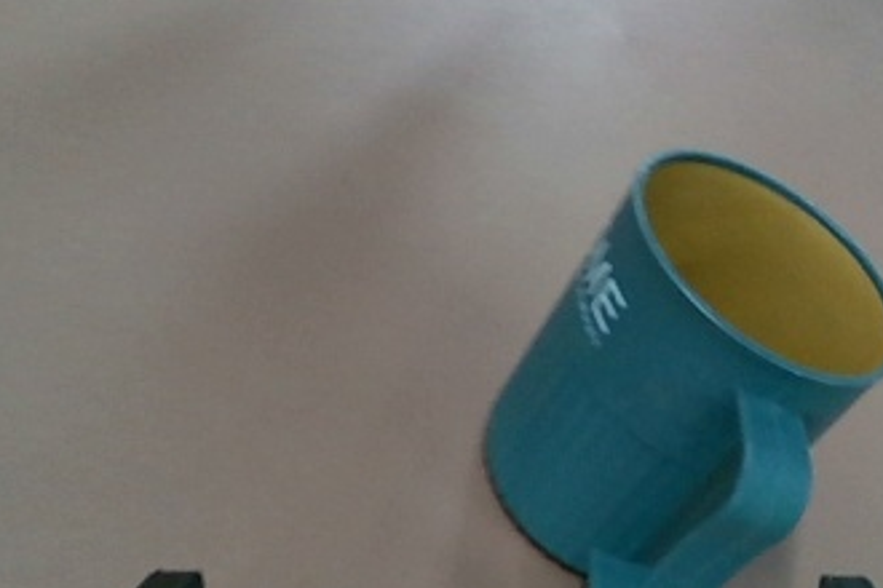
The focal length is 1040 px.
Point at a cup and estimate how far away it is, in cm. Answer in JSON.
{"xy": [694, 356], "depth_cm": 23.5}
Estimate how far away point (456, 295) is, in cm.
34.2
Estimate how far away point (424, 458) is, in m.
0.285
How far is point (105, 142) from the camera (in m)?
0.314
